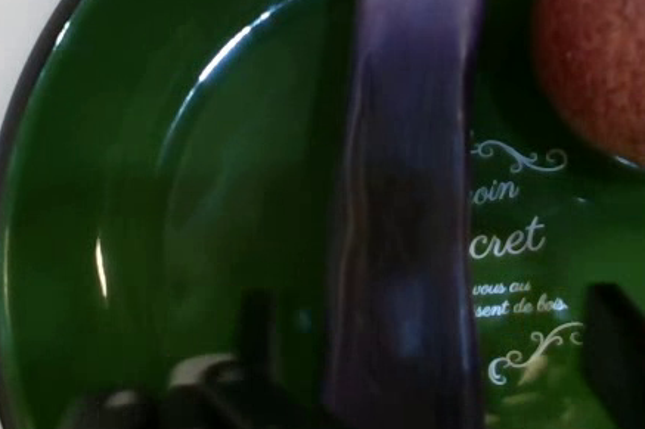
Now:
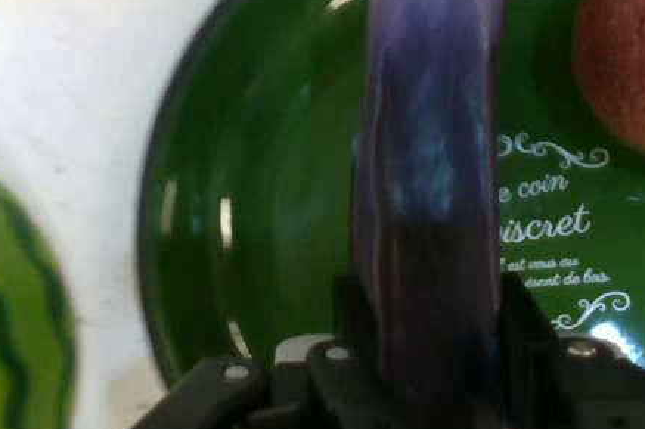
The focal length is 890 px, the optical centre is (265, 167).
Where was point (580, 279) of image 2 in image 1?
[533, 307]
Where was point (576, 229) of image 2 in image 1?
[528, 246]
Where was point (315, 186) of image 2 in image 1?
[216, 195]
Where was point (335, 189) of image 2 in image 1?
[241, 198]
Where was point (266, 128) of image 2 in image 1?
[155, 123]
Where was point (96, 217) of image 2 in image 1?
out of view
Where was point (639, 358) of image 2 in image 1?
hidden
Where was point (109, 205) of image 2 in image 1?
out of view
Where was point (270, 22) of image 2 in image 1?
out of view
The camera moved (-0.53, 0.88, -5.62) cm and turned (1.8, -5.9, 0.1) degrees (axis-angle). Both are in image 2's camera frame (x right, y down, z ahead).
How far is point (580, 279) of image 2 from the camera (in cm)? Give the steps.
Match in image 1: (533, 307)
Lens distortion: small
With the camera's turn undone = (533, 307) rotated by (-1.8, 5.9, -0.1) degrees = (639, 341)
Disparity in y = 341 − 279 = 62 px
Pixels from centre = 341 − 167 = 174 px
Depth = (focal length × move down − pixels from centre × move ahead) / disparity = (890 × 0.88 − 174 × (-5.62)) / 62 = (783.2 − (-977.88)) / 62 = 1761.08 / 62 = 28.4 cm
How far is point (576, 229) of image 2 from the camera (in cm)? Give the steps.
Match in image 1: (528, 246)
Lens distortion: small
With the camera's turn undone = (528, 246) rotated by (-1.8, 5.9, -0.1) degrees = (632, 277)
Disparity in x = 632 − 576 = 56 px
Pixels from centre = 632 − 265 = 367 px
Depth = (focal length × move right − pixels from centre × move ahead) / disparity = (890 × (-0.53) − 367 × (-5.62)) / 56 = (-471.7 − (-2062.54)) / 56 = 1590.84 / 56 = 28.4 cm
